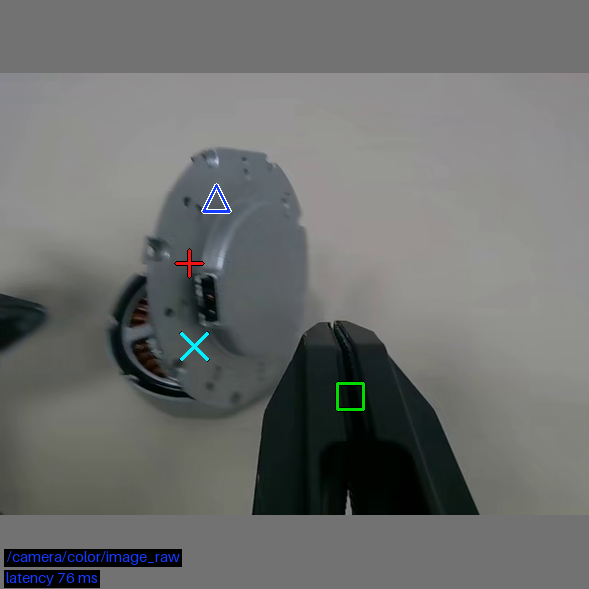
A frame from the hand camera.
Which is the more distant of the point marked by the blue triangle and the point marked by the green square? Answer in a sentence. Of the point marked by the blue triangle and the point marked by the green square, the one farther from the camera is the point marked by the blue triangle.
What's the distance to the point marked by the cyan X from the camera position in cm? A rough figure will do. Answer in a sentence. The camera depth at the point marked by the cyan X is 12 centimetres.
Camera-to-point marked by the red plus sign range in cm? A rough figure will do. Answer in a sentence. The image puts the point marked by the red plus sign at a depth of 12 centimetres.
